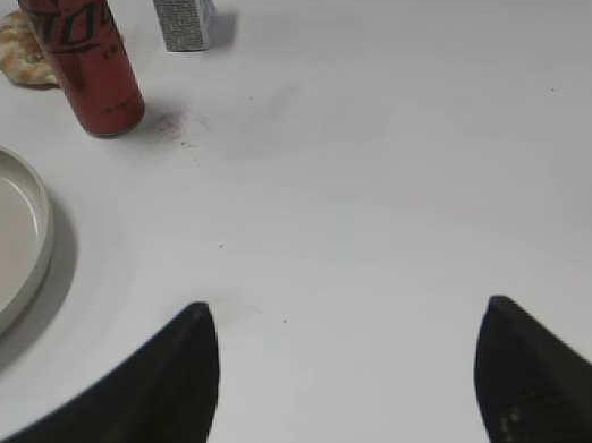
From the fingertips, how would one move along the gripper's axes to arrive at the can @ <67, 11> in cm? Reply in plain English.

Expressed in the hand's own frame, the displacement to the can @ <67, 11> is 17.4 centimetres to the left, 5.2 centimetres up and 28.5 centimetres forward.

